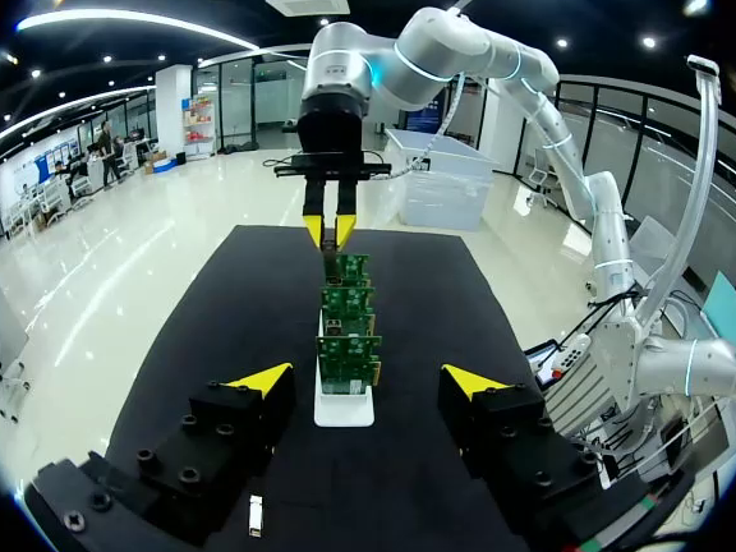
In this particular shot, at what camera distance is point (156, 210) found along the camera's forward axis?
2642 millimetres

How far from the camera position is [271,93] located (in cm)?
437.8

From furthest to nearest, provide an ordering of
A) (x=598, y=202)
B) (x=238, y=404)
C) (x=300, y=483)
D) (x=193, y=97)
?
(x=193, y=97) > (x=598, y=202) > (x=300, y=483) > (x=238, y=404)

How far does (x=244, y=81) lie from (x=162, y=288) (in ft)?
16.370

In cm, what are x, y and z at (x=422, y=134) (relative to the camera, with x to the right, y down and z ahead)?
(69.0, -180.9, 306.5)

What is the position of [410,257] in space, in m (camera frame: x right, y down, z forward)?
(0.108, -0.047, 0.672)

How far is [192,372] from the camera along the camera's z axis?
1.137ft

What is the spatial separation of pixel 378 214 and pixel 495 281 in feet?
4.495

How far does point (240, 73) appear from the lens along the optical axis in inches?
157.15

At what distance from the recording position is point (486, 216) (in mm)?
2975

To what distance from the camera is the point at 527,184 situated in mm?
4690

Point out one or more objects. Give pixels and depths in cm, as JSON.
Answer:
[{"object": "boards", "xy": [348, 343], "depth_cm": 26.5}]

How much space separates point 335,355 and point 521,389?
221 millimetres

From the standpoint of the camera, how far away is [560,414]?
57.5 centimetres

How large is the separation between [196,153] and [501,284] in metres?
6.090

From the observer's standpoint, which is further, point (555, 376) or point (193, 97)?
point (193, 97)

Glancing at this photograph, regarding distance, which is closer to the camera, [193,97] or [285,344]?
[285,344]

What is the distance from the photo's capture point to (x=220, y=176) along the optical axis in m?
3.660
